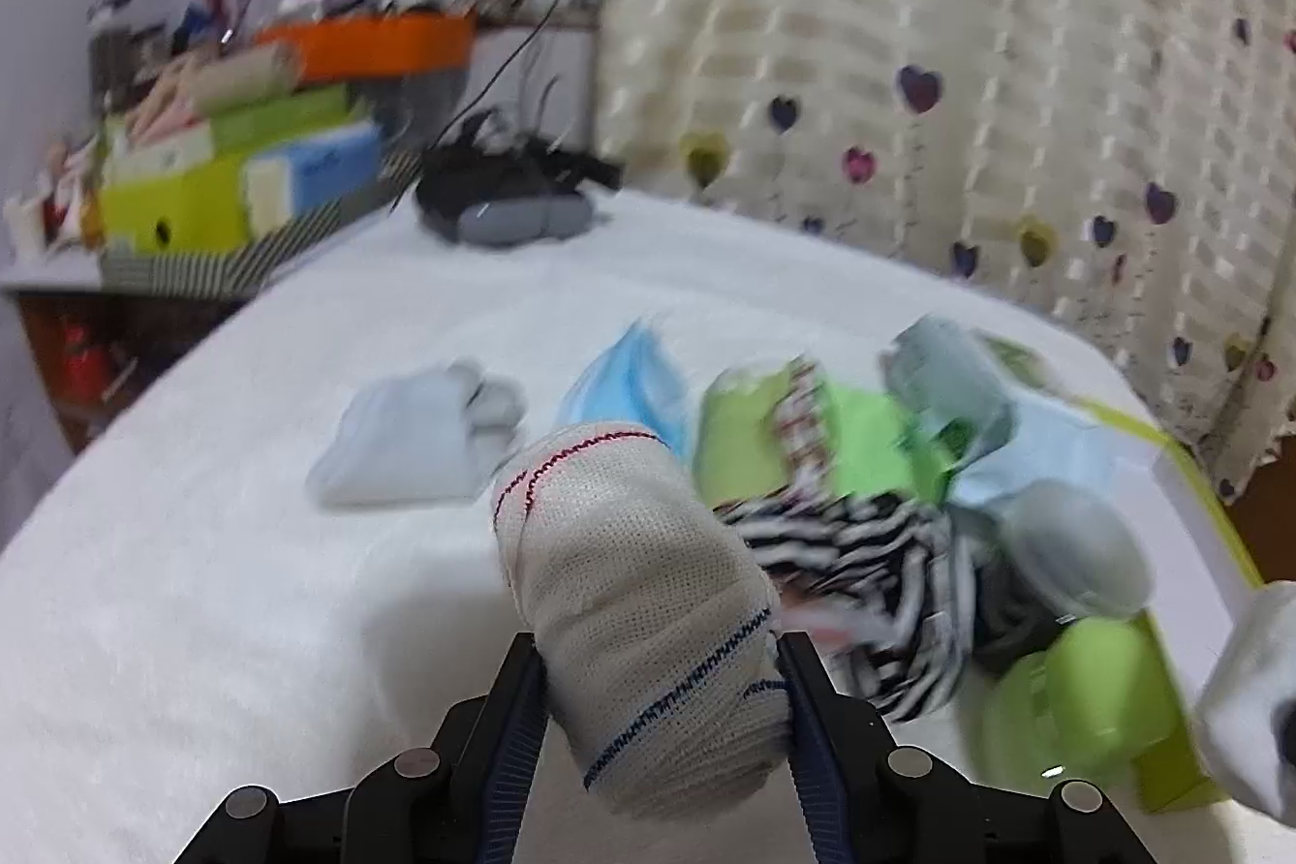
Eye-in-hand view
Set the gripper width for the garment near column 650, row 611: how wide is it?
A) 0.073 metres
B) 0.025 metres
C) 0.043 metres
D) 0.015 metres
C
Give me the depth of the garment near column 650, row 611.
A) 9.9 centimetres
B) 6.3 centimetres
A
